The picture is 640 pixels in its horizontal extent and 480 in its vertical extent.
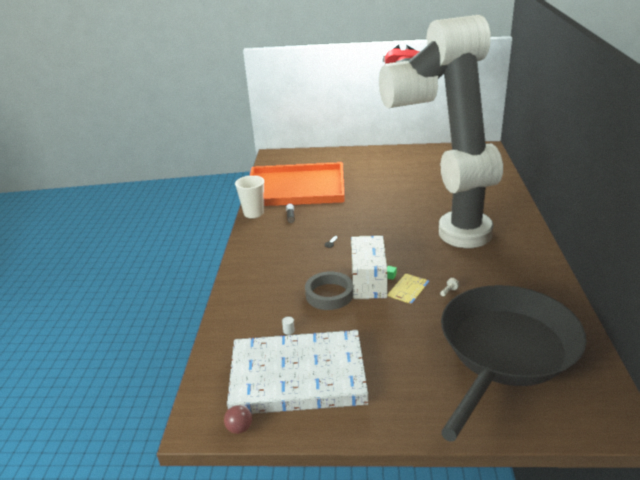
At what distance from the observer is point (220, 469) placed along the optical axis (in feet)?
5.914

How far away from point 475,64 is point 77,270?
222.8 cm

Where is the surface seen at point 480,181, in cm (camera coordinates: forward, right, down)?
(123.6, 33.9, -12.4)

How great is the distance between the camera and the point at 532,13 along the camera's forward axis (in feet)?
4.738

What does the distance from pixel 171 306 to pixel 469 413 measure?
187.7 centimetres

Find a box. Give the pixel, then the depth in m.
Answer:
[369,267], 1.140 m

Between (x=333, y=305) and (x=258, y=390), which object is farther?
(x=333, y=305)

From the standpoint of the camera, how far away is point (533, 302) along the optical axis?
1.091 m

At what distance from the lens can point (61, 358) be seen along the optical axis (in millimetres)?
2271

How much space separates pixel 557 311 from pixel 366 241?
1.284ft

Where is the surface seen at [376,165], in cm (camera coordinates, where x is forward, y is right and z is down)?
(170.0, 16.4, -21.7)

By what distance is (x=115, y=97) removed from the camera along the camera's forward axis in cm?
331.7

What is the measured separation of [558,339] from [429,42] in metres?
0.653

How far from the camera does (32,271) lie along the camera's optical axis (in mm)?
2804

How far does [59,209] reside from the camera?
3.334m

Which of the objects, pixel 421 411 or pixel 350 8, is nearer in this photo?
pixel 421 411

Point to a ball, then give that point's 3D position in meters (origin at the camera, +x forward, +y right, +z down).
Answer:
[238,419], at (0.883, -0.123, 0.271)

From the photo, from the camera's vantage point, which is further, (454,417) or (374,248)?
(374,248)

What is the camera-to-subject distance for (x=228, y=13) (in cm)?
313.0
